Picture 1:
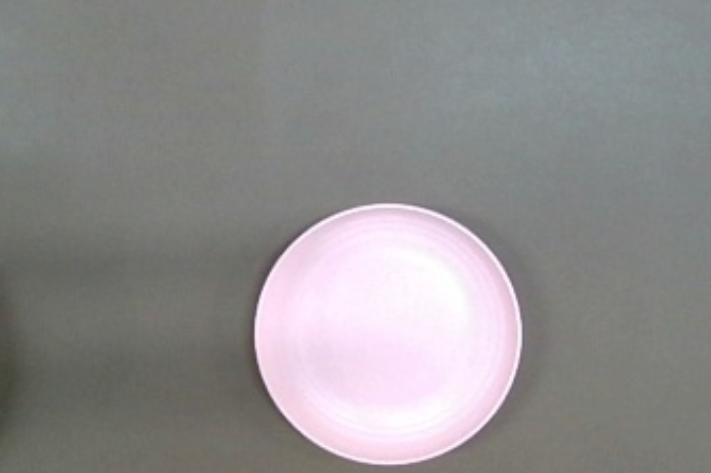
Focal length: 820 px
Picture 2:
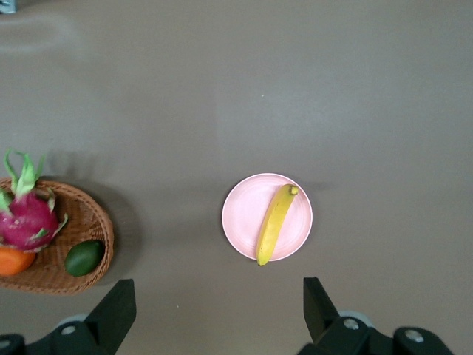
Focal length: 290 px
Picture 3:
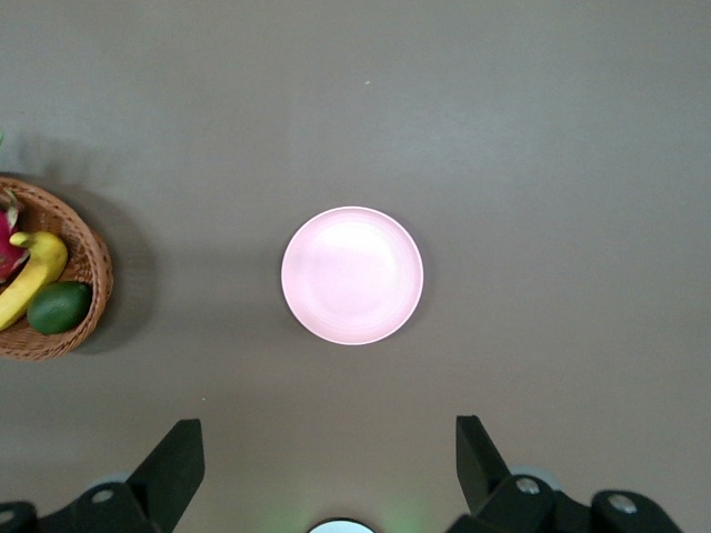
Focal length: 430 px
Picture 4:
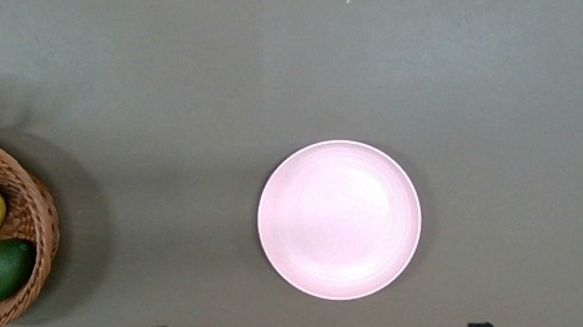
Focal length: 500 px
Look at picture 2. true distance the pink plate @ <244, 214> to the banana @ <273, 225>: 7.3 centimeters
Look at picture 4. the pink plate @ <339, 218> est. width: 19.9 centimeters
